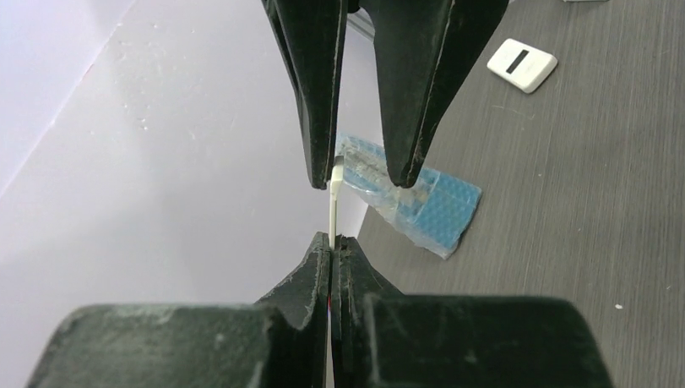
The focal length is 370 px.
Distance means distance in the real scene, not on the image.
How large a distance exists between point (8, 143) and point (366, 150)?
573 mm

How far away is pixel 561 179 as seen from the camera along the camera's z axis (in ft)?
1.30

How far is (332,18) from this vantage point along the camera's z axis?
0.11 metres

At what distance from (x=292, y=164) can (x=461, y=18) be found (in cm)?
66.5

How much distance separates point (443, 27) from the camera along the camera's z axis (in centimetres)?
11.6

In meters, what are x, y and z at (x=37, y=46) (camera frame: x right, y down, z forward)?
(-0.507, -0.244, 0.606)

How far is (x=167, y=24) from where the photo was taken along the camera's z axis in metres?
0.69

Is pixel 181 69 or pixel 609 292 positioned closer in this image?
pixel 609 292

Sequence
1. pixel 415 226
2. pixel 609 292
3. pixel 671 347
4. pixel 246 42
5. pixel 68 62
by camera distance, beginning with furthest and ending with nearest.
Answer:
pixel 246 42, pixel 68 62, pixel 415 226, pixel 609 292, pixel 671 347

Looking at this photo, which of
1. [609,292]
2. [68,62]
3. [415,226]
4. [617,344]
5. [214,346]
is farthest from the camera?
[68,62]

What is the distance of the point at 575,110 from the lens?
42.2 cm

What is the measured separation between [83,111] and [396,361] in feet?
2.48

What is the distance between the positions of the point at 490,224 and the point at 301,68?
1.348 ft

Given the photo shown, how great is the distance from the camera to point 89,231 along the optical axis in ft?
1.99

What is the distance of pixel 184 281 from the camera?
2.137 ft

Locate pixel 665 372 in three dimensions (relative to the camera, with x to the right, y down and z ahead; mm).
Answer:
(229, 126, 253)

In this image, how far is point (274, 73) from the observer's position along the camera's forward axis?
772mm

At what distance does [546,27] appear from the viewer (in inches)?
21.03

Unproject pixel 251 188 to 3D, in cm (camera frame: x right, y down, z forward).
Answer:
(-18.0, -1.1, 72.3)

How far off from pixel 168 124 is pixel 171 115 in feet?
0.06

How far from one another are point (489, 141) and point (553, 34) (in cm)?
17.3

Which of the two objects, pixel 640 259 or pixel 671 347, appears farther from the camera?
pixel 640 259
